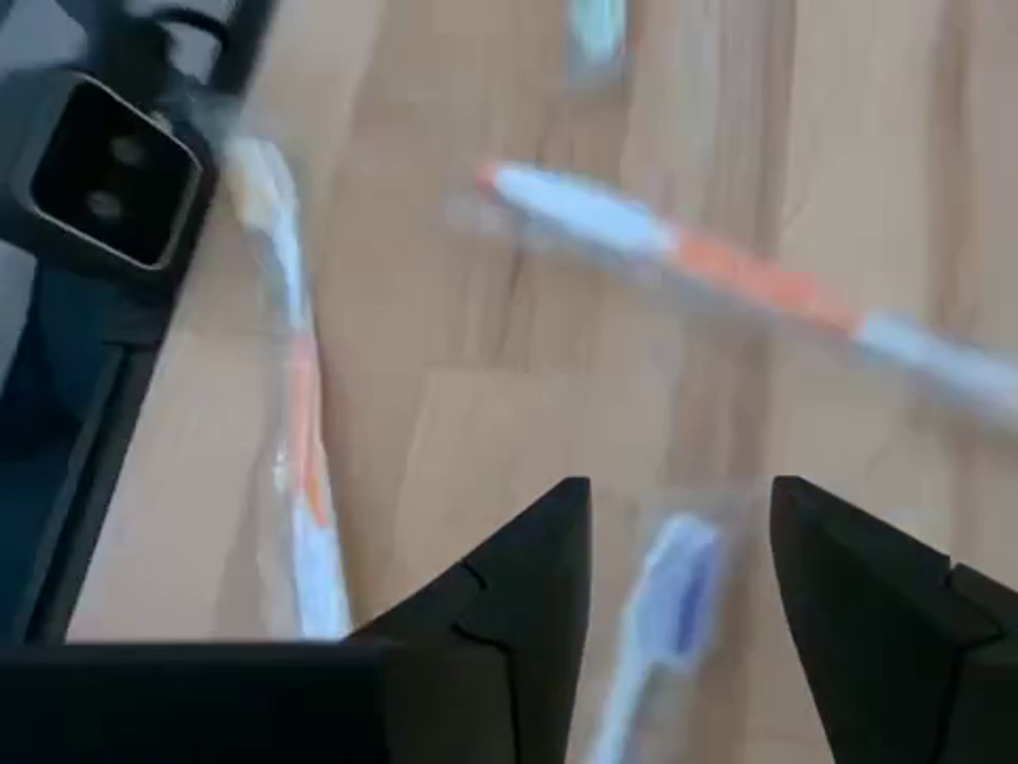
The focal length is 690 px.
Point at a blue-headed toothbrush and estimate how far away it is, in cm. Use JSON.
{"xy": [664, 616], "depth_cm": 16.0}
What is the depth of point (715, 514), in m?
0.17
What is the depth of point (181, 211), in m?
0.21
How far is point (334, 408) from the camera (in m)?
0.20
